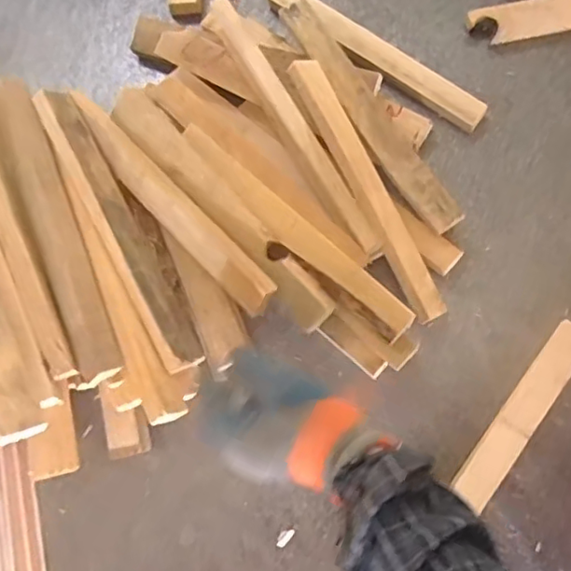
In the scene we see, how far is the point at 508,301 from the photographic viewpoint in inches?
22.60

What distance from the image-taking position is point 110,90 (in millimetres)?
711

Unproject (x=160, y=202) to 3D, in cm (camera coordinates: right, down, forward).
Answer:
(-11.2, -7.7, 57.3)

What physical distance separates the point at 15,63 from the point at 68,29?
73mm

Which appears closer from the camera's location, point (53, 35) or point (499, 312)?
point (499, 312)

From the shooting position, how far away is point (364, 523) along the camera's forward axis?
38.9 centimetres

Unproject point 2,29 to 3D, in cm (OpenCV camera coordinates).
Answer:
(-32.9, -30.5, 75.7)

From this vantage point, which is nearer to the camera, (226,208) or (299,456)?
(299,456)

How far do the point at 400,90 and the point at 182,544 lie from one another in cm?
51.5

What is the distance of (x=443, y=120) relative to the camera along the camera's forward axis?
638 mm

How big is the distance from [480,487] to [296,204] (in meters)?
0.31

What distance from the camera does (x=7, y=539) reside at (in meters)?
0.58

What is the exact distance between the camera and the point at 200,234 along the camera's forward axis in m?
0.55

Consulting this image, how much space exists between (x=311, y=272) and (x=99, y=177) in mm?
215

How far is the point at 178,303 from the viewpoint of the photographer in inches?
22.96

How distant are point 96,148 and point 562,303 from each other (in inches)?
18.84

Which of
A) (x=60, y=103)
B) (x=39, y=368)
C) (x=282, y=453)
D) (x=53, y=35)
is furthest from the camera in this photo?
(x=53, y=35)

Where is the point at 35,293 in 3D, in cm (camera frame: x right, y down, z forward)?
(-20.9, 0.6, 54.5)

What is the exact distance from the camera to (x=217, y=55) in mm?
637

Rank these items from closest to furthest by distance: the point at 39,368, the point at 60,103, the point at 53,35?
the point at 39,368
the point at 60,103
the point at 53,35

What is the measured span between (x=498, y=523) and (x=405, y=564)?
210 mm

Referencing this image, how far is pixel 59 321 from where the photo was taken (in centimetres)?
54.8
